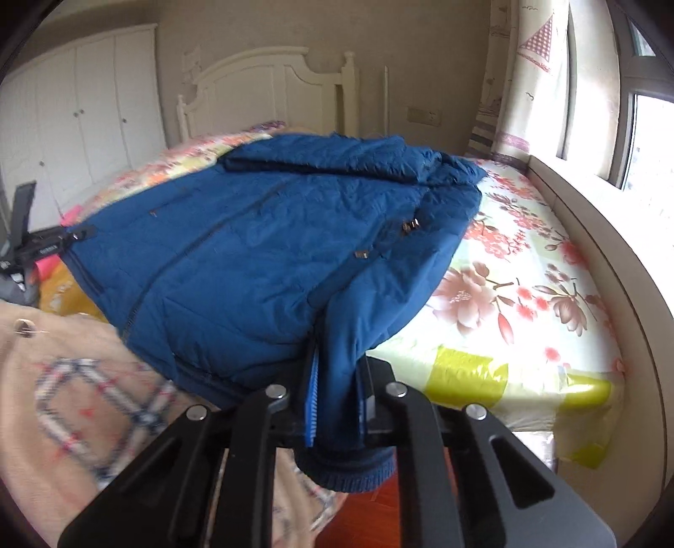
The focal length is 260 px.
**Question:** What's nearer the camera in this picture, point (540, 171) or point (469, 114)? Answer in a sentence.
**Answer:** In this photo, of point (540, 171) and point (469, 114), the one closer to the camera is point (540, 171).

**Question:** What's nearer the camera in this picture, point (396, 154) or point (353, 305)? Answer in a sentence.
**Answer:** In this photo, of point (396, 154) and point (353, 305), the one closer to the camera is point (353, 305).

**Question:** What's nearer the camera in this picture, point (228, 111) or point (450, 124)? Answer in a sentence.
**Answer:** In this photo, of point (228, 111) and point (450, 124), the one closer to the camera is point (450, 124).

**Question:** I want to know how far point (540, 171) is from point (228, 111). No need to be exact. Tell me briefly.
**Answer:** The estimated distance from point (228, 111) to point (540, 171) is 183 cm.

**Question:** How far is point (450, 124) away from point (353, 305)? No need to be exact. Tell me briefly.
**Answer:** The distance from point (450, 124) to point (353, 305) is 132 cm.

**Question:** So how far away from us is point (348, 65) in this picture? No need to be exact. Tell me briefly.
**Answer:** Point (348, 65) has a depth from the camera of 100 cm.

